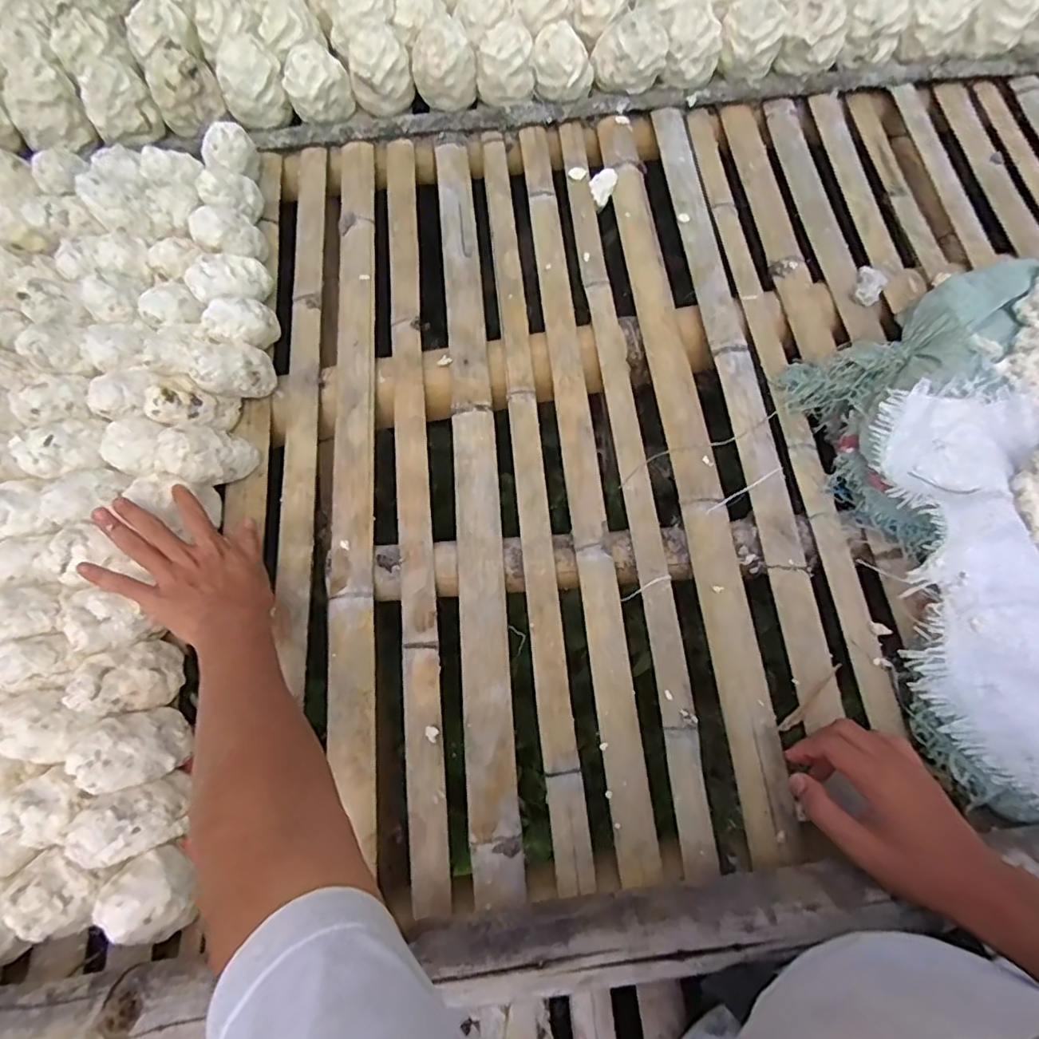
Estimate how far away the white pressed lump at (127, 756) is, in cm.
50.3
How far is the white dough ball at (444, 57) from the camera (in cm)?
80.0
